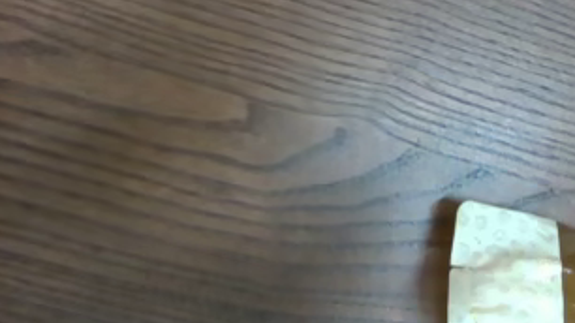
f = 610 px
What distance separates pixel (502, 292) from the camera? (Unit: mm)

It's roughly 216 mm from the lens.

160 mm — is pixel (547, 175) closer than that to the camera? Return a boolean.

False

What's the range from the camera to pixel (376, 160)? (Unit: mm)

251 mm.

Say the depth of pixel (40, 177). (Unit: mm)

Maybe 255 mm.

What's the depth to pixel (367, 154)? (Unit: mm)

Pixel (367, 154) sits about 252 mm away.

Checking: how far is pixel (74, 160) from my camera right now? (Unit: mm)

The depth is 255 mm.

